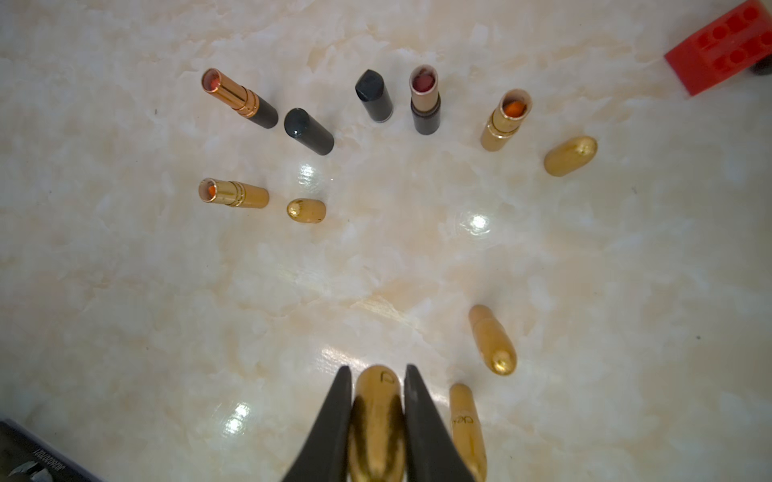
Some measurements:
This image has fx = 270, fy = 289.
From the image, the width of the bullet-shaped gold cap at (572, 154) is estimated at 0.02 metres.
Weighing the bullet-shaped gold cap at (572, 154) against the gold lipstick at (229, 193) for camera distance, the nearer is the bullet-shaped gold cap.
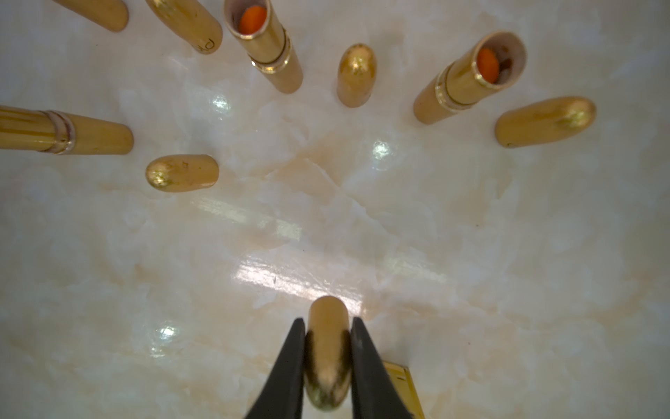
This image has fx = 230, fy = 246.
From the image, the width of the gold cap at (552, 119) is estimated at 0.02 metres.
